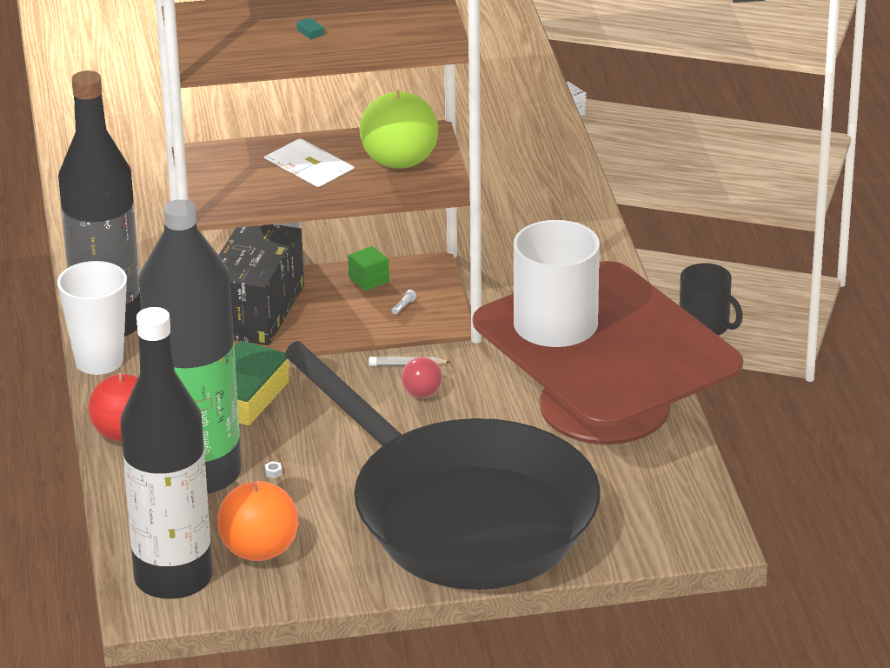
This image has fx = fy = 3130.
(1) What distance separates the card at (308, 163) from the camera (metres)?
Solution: 3.31 meters.
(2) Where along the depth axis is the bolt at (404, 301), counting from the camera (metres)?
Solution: 3.38 meters.
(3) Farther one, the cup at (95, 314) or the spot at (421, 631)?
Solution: The spot at (421, 631).
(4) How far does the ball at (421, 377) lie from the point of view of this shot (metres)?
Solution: 3.23 meters.
